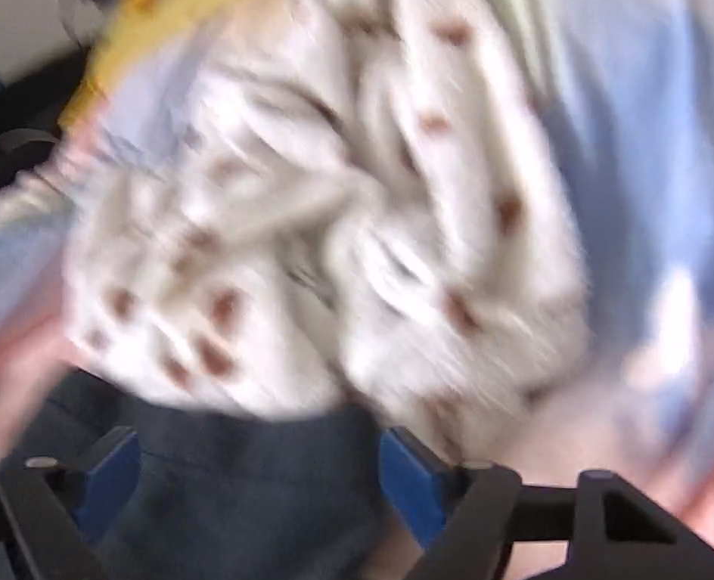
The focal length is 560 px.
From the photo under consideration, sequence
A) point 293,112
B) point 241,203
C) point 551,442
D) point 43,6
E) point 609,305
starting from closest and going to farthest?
point 551,442 → point 609,305 → point 241,203 → point 293,112 → point 43,6

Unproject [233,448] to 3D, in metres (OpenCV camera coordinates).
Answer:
(-0.050, 0.066, 0.225)

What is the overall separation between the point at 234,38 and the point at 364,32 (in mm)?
206

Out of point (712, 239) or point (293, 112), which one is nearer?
point (712, 239)

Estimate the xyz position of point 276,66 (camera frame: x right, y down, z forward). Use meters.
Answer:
(-0.043, -0.131, 0.312)

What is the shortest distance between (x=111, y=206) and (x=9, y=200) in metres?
0.264

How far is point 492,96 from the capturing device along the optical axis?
0.882 feet

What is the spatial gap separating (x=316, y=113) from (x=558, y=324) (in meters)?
0.170

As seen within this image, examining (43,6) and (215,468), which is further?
(43,6)

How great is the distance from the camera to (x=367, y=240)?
0.796 feet

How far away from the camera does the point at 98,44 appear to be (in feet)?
3.775

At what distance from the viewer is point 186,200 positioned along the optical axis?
0.930ft

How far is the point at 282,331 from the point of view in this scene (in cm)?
22.5

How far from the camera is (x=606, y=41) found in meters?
0.262

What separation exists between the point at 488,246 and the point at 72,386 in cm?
23.7

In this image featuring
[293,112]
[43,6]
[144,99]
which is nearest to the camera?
[293,112]

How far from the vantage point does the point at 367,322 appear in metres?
0.223

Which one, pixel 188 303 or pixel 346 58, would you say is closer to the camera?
pixel 188 303

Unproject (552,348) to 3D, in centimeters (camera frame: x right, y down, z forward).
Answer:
(7.7, 2.2, 21.2)

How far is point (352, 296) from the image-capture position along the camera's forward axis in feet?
0.771

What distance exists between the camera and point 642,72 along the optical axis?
0.819 feet

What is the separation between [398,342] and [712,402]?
0.125m

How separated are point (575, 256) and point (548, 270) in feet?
0.049
